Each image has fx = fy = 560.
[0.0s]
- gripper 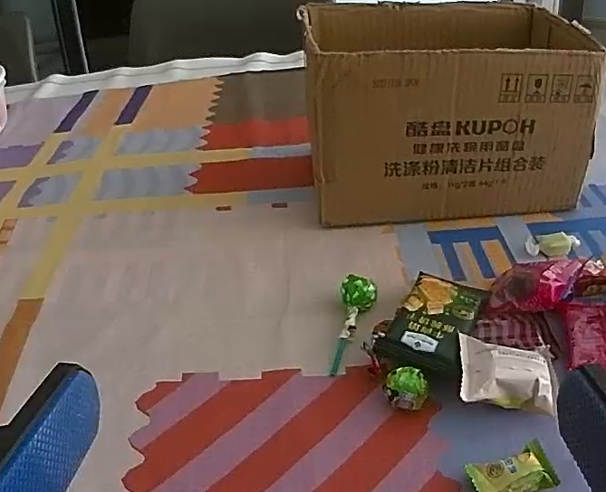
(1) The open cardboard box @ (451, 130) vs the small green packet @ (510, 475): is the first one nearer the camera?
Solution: no
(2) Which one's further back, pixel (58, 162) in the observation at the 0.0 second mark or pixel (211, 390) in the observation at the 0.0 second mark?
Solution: pixel (58, 162) in the observation at the 0.0 second mark
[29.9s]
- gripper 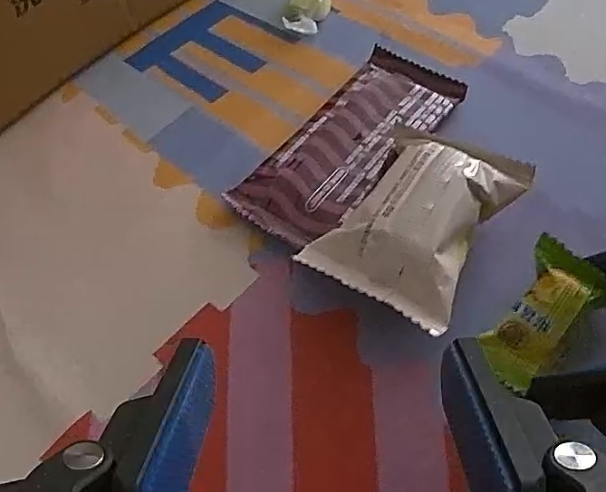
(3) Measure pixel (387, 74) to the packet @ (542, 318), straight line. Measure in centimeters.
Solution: approx. 11.8 cm
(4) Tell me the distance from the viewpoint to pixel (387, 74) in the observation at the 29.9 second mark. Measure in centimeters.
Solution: approx. 21.3 cm
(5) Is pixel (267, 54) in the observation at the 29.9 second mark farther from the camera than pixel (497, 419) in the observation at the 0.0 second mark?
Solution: no
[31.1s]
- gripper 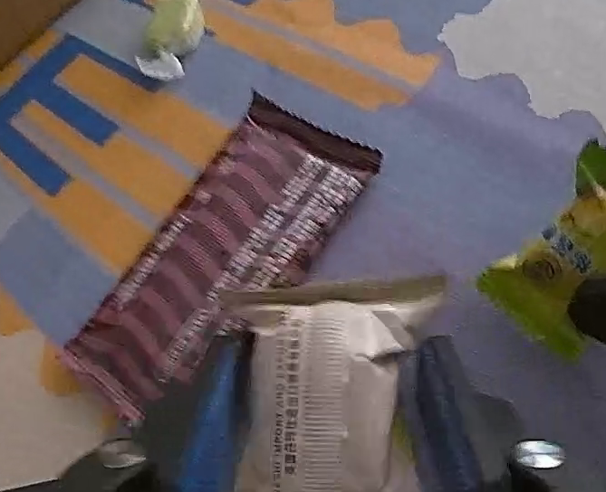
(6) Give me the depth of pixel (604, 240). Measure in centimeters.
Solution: approx. 10.5 cm
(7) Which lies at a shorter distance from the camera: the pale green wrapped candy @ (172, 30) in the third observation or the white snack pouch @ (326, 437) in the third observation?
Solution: the white snack pouch
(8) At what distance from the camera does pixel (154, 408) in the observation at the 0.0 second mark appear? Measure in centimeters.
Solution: approx. 32.1 cm
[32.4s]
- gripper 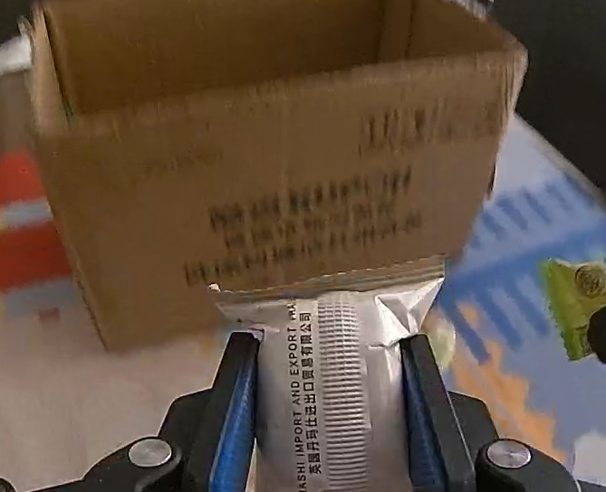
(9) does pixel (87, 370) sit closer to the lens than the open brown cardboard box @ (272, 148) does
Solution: no
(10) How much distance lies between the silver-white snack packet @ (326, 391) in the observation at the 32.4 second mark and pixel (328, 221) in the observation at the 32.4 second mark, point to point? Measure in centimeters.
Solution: approx. 17.4 cm
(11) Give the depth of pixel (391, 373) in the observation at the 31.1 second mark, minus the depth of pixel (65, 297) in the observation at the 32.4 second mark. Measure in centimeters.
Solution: -21.4 cm
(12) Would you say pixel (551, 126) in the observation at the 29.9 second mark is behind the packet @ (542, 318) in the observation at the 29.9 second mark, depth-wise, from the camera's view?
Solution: yes
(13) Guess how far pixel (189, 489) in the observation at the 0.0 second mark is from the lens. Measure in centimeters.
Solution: approx. 27.6 cm
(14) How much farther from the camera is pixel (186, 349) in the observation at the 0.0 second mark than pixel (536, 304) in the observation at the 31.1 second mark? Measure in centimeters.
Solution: 24.4 cm
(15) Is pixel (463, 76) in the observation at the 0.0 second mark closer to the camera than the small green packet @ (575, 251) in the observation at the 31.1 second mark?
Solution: no
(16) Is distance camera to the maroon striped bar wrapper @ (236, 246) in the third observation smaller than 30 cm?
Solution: yes
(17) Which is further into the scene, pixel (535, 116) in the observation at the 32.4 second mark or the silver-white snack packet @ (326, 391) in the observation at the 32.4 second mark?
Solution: pixel (535, 116) in the observation at the 32.4 second mark
